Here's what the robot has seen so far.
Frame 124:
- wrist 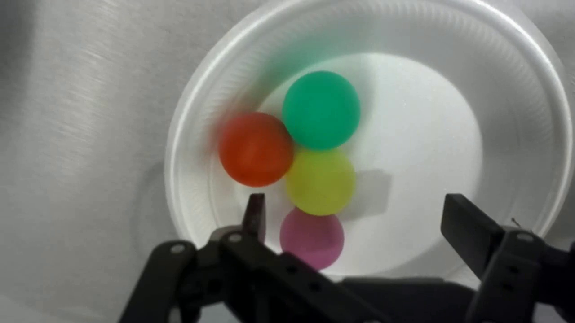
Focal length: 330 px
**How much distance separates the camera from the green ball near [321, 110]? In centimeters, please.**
15.4

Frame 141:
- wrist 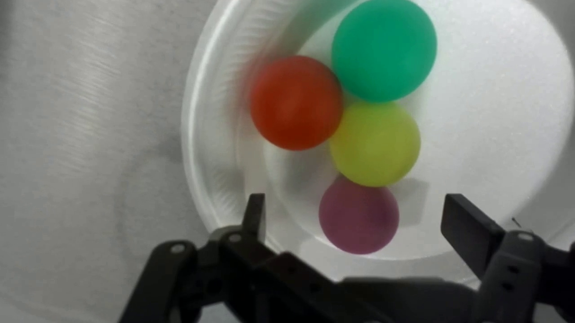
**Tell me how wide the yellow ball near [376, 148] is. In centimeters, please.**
3.7

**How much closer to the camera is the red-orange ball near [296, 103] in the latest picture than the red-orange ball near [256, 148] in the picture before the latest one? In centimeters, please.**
3.6

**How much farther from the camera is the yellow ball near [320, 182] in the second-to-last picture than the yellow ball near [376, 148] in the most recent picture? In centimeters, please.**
3.6

